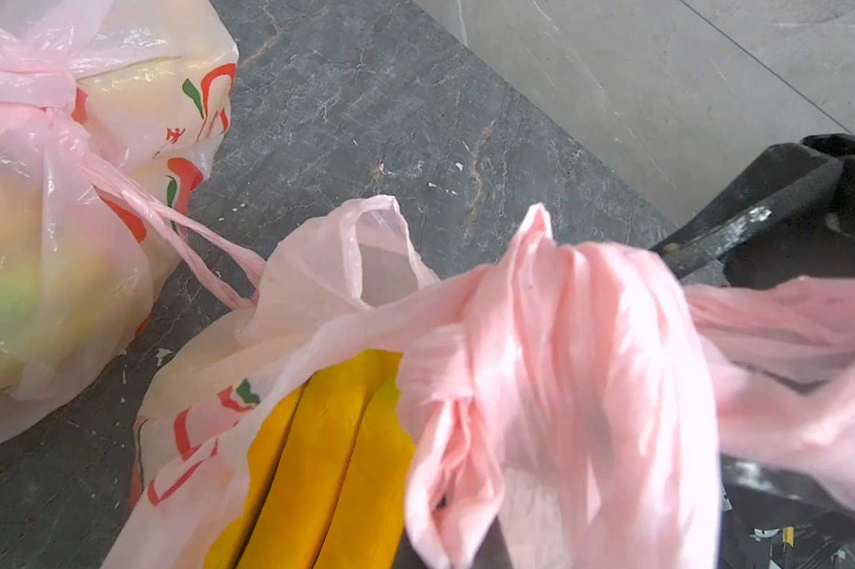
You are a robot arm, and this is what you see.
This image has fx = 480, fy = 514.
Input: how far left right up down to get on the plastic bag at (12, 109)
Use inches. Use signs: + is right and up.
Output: (-7.7, +1.3)
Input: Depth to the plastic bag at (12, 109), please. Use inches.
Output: 8.3
